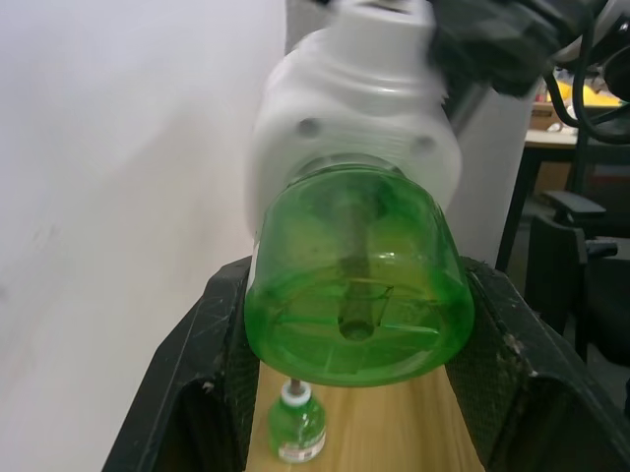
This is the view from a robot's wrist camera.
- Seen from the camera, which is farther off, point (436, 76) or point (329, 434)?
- Point (329, 434).
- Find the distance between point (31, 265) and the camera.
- 17.6 centimeters.
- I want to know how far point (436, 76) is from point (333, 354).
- 6.6 centimeters.
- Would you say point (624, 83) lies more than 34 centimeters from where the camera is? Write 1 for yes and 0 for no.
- 0
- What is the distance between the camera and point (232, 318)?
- 6.7 centimeters.
